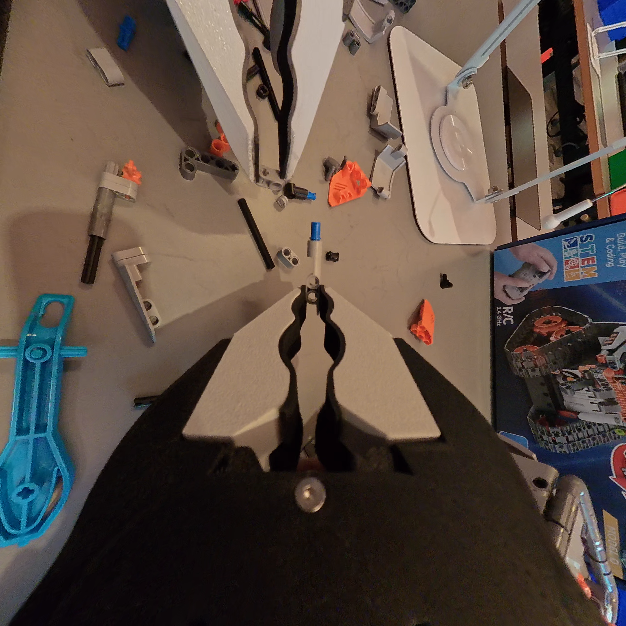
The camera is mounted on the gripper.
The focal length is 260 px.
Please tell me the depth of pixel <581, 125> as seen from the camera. roughly 53.4 inches
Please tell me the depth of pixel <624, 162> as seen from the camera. roughly 48.8 inches
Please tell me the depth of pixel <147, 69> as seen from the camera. roughly 5.8 inches
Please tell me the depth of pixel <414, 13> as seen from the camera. roughly 11.5 inches
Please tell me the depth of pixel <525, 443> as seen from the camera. roughly 10.9 inches
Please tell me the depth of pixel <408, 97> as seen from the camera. roughly 10.6 inches
